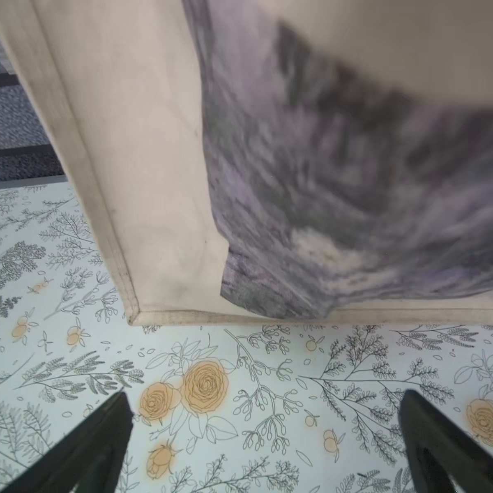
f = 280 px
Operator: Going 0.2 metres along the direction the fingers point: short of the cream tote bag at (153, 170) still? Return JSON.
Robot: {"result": false}
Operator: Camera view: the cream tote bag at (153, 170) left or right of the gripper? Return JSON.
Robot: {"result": "left"}
